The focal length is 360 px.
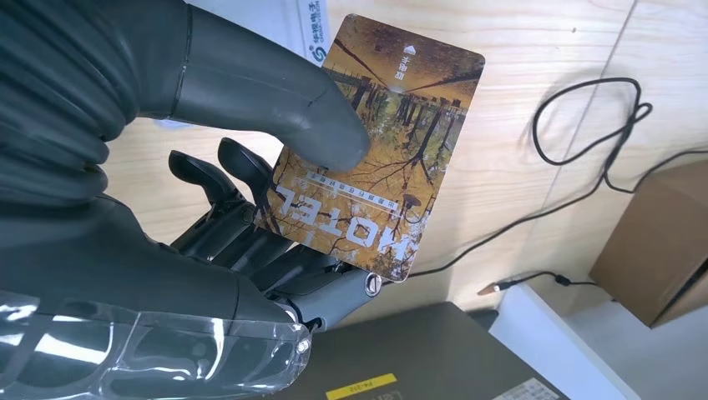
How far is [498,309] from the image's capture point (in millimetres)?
578

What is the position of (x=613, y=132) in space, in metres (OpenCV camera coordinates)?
(0.298, -0.082, 0.407)

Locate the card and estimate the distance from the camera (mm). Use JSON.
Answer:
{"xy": [392, 167], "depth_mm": 129}

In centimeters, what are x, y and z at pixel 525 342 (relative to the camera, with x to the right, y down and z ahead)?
(25.6, 20.5, 53.1)

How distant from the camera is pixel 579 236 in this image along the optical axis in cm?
53.4

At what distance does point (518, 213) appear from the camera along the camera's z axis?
0.450m

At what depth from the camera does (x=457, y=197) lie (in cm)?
39.8

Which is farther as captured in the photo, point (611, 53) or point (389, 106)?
point (611, 53)

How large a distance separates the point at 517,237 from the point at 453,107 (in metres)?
0.405

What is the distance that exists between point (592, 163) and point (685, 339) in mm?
534

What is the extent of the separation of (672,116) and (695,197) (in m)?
0.109

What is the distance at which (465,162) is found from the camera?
1.211ft

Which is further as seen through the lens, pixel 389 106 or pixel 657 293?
pixel 657 293

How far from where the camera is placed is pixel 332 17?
0.813 ft

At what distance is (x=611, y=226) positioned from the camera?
1.810 ft

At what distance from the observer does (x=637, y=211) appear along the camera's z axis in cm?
51.9

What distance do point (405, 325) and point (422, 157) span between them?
0.376 m
